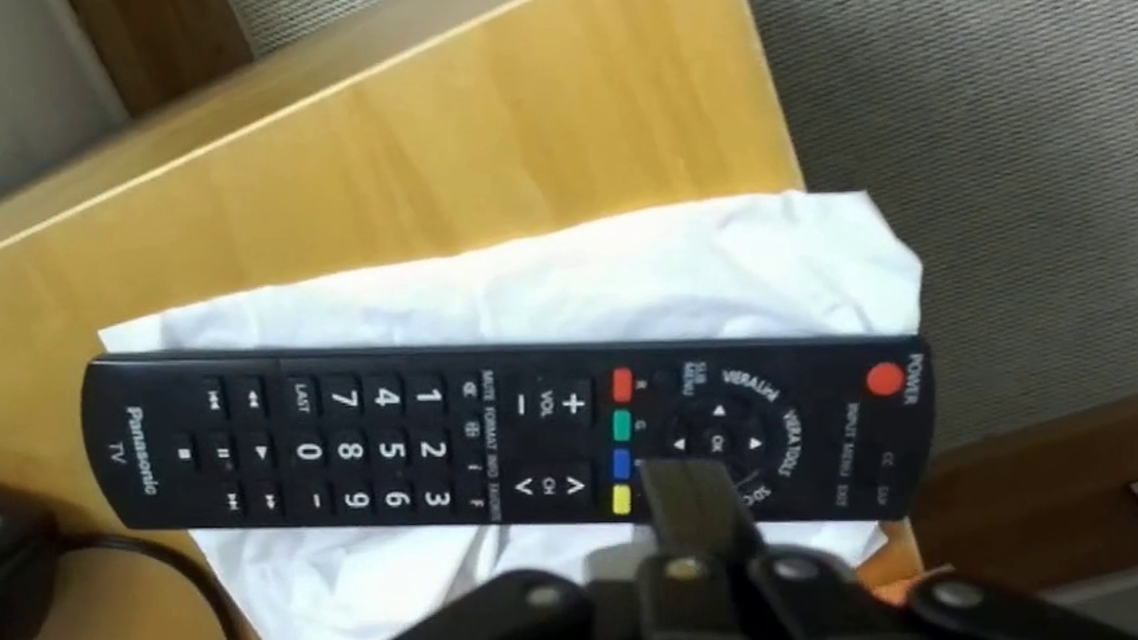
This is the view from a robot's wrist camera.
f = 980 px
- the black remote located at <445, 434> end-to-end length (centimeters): 21.3
